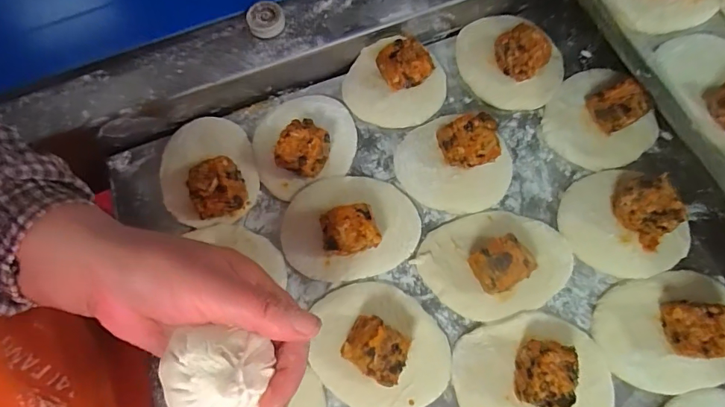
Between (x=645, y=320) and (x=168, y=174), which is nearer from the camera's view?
(x=645, y=320)

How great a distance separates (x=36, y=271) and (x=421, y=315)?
0.236 m

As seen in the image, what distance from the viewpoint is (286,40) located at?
0.375 m

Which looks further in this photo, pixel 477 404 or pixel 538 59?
pixel 538 59

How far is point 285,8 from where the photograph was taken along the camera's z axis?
1.257ft

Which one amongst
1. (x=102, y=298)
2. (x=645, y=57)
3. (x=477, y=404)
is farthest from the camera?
(x=645, y=57)

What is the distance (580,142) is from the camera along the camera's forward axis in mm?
364

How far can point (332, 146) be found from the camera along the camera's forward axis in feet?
1.219

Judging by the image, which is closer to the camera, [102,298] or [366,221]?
[102,298]

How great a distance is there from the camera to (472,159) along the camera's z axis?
13.64 inches

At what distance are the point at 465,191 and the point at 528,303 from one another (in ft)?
0.317

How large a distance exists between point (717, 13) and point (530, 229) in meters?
0.243

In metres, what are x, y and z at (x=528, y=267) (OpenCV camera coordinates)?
(0.119, 0.046, 0.317)

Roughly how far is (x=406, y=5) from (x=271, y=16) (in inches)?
4.61

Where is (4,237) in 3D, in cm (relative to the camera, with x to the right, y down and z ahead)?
(-17.5, 1.7, 21.6)

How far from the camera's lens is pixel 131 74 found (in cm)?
36.8

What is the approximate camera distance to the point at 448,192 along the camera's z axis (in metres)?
0.356

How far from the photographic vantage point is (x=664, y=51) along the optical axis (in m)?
0.360

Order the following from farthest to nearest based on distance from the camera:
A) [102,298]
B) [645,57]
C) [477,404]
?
[645,57]
[477,404]
[102,298]

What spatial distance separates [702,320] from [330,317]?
0.252m

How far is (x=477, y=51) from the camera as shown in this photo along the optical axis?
407 millimetres

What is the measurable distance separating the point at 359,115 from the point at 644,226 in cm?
23.6

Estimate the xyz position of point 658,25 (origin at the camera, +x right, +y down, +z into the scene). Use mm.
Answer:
(246, -148, 369)
